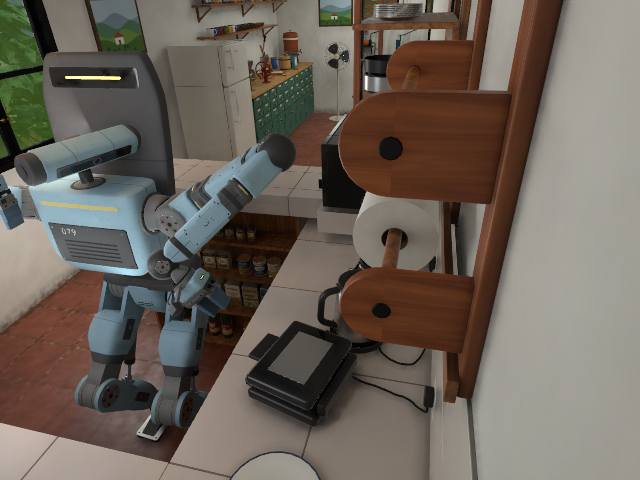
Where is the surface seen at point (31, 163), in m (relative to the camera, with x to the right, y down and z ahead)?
(-0.744, -0.197, 1.079)

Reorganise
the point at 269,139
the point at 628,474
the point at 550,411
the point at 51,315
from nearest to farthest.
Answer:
the point at 628,474 < the point at 550,411 < the point at 269,139 < the point at 51,315

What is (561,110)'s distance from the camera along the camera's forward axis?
286mm

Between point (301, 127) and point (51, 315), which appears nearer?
point (51, 315)

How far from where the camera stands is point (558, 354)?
0.248 meters

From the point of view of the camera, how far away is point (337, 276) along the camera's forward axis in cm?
160.0

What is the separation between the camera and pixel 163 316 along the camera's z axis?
8.583 feet

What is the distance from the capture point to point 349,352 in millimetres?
1209

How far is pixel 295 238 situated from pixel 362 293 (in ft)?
5.502

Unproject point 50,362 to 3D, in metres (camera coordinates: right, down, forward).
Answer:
(-1.599, 0.727, 2.481)

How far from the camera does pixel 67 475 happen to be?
95.6 centimetres

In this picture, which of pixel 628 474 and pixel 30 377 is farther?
pixel 30 377

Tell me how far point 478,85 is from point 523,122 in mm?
474

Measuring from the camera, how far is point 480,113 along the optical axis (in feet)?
1.208

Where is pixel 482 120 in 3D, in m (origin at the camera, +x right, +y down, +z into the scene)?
(0.144, -0.106, 0.371)

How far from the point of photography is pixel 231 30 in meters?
5.063

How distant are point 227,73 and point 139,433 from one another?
3.269m

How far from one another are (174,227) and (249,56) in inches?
215.00

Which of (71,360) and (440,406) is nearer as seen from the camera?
(440,406)

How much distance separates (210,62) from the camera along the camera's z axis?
403.5cm

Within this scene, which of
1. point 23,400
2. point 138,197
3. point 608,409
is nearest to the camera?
point 608,409

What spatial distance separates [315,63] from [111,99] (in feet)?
20.978

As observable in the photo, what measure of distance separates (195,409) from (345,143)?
1569 mm
